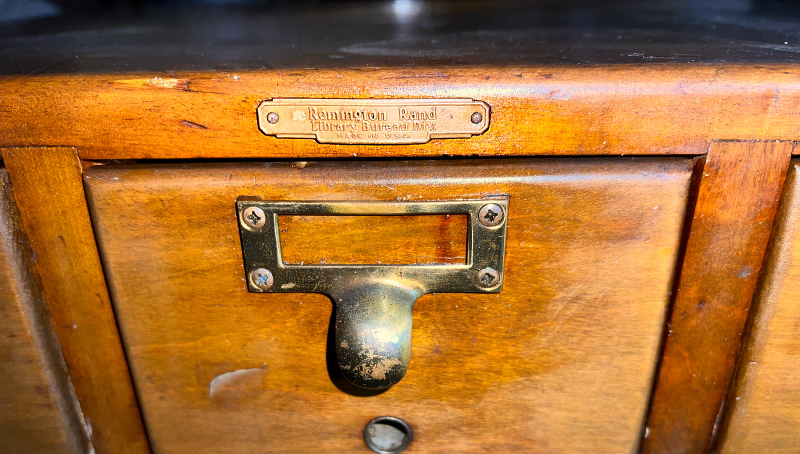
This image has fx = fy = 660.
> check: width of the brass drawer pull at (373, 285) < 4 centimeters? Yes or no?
No.
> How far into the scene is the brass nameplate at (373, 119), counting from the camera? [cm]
17.4 centimeters.
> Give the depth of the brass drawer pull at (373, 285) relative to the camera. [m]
0.190 meters.
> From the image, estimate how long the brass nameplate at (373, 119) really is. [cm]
6.0 centimeters.
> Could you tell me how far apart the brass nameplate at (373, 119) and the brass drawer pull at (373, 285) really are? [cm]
4.8 centimeters.
